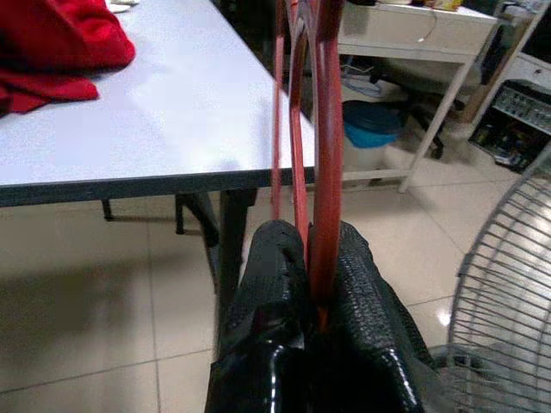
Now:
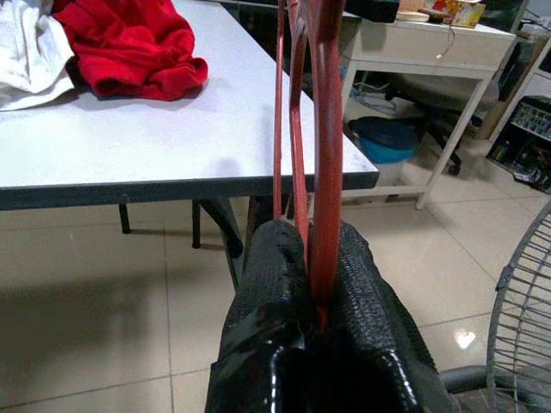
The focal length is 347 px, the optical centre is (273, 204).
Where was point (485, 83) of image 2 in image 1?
[466, 67]
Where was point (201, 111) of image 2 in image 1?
[170, 102]
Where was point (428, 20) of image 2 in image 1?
[410, 2]
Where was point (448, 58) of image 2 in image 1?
[430, 42]
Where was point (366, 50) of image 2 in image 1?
[349, 34]
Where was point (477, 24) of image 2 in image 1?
[459, 7]
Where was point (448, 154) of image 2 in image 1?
[431, 137]
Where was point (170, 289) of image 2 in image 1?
[153, 275]
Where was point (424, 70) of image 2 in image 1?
[407, 54]
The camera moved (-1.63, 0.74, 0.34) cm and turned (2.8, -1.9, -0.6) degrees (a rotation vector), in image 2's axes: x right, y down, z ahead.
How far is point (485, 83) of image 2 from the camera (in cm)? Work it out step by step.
Match in image 1: (466, 67)
Lens distortion: small
Corrected for the turn = (466, 67) rotated by (-2.8, 1.9, 0.6) degrees = (479, 86)
Disparity in x = 479 - 485 = -6 px, too small to triangulate
Depth by eye ~ 116.3 cm
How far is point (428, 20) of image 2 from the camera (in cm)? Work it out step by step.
Match in image 1: (410, 2)
Lens distortion: small
Corrected for the turn = (410, 2) rotated by (-2.8, 1.9, 0.6) degrees = (422, 23)
Disparity in x = 422 - 428 = -6 px, too small to triangulate
Depth by eye ~ 103.1 cm
